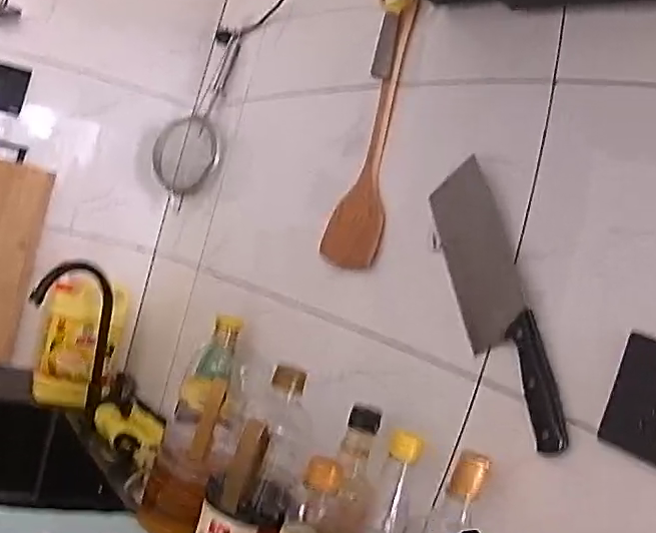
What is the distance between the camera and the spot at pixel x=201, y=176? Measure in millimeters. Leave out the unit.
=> 1040
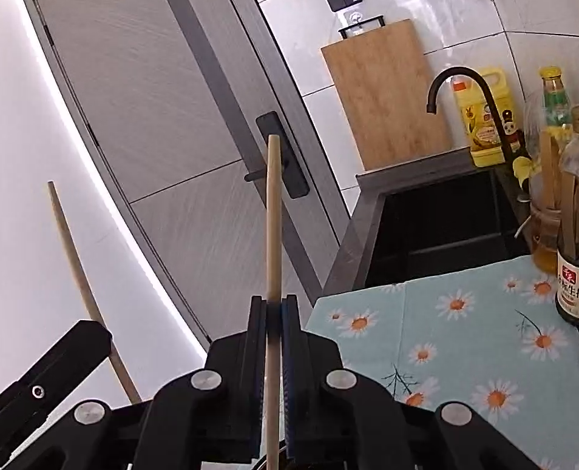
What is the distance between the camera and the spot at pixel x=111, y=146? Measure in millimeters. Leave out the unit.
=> 1341
